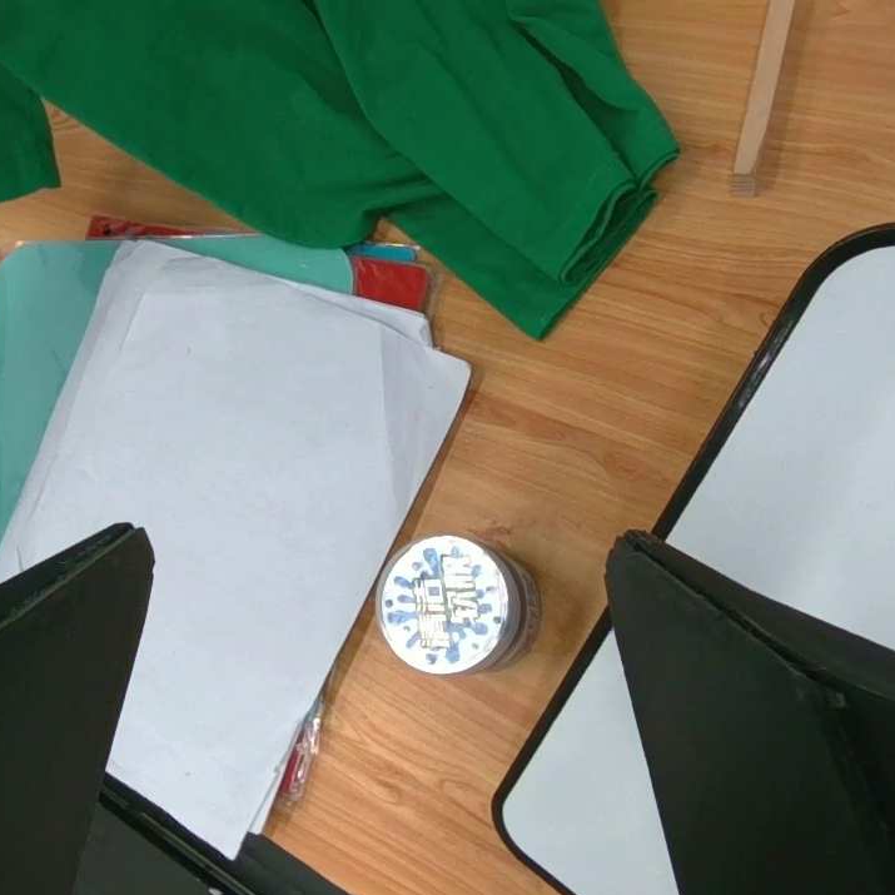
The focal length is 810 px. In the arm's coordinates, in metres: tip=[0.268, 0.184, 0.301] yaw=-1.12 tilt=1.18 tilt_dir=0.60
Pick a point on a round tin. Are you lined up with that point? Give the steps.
Round tin: pixel (453, 605)
Where the gripper would land, going straight down: (574, 623)
Offset right in the picture ≈ -0.044 m
Offset up in the picture ≈ 0.006 m
Picture right, in the arm's axes = (cos(yaw), sin(yaw)) = (cos(-1.12), sin(-1.12)) = (0.436, -0.900)
Picture up, in the arm's axes = (-sin(yaw), cos(yaw)) = (0.900, 0.436)
Move = offset right × picture right + offset up × picture up = -0.044 × (0.436, -0.900) + 0.006 × (0.900, 0.436) = (-0.014, 0.042) m
Target = tip + move = (0.268, 0.184) + (-0.014, 0.042) = (0.254, 0.226) m
Length of the move = √((-0.014)² + 0.042²) = 0.044 m
Lined up (within 0.02 m)? 0.044 ≥ 0.02, so no
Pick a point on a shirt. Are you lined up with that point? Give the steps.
Shirt: pixel (337, 94)
Where the gripper would land, going straight down: (574, 623)
Offset right in the picture ≈ -0.105 m
Offset up in the picture ≈ 0.295 m
Picture right, in the arm's axes = (cos(yaw), sin(yaw)) = (cos(-1.12), sin(-1.12)) = (0.436, -0.900)
Picture up, in the arm's axes = (-sin(yaw), cos(yaw)) = (0.900, 0.436)
Move = offset right × picture right + offset up × picture up = -0.105 × (0.436, -0.900) + 0.295 × (0.900, 0.436) = (0.220, 0.223) m
Target = tip + move = (0.268, 0.184) + (0.220, 0.223) = (0.488, 0.407) m
Length of the move = √(0.220² + 0.223²) = 0.313 m
Lined up (within 0.02 m)? 0.313 ≥ 0.02, so no
